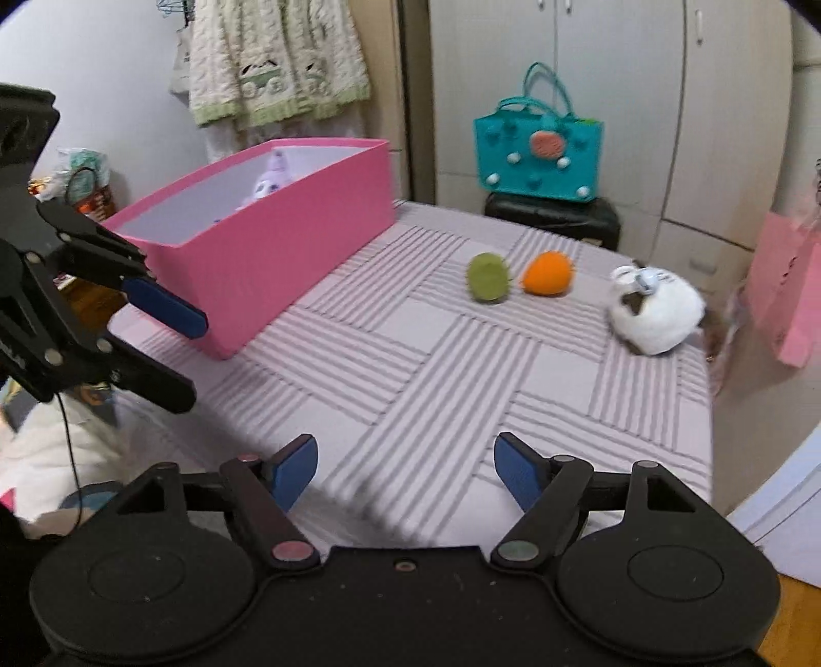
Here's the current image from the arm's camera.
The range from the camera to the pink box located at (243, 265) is twenty-eight centimetres.
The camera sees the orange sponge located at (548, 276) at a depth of thirty-three centimetres.
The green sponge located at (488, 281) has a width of four centimetres.
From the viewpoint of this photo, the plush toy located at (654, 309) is twenty-five centimetres away.
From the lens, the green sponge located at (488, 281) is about thirty-two centimetres away.
